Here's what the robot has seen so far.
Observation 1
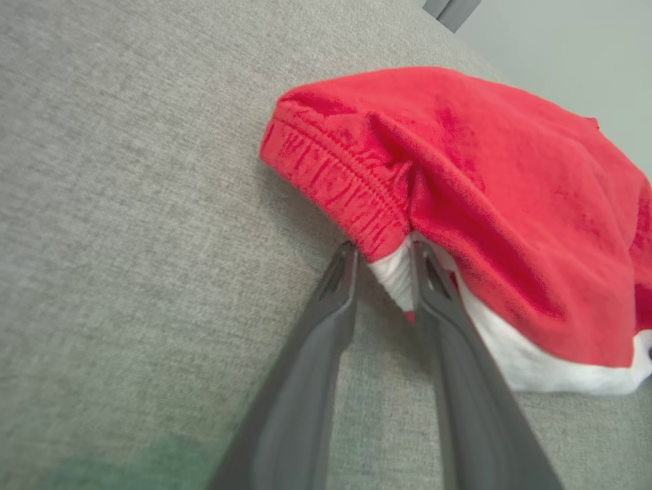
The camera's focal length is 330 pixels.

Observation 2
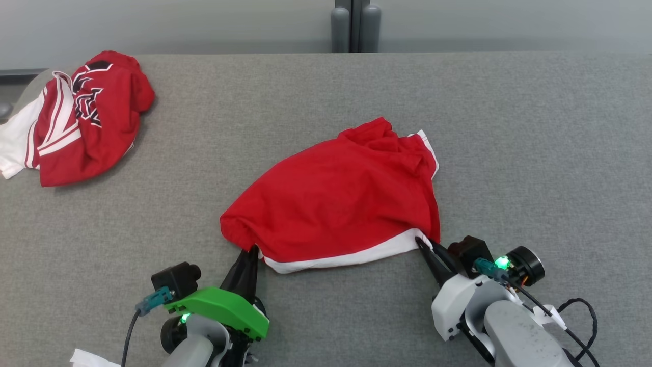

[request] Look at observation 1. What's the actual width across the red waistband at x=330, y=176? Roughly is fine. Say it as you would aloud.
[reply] Twenty millimetres
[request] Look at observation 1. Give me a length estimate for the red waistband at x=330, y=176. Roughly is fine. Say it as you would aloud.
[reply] Fifty-six millimetres
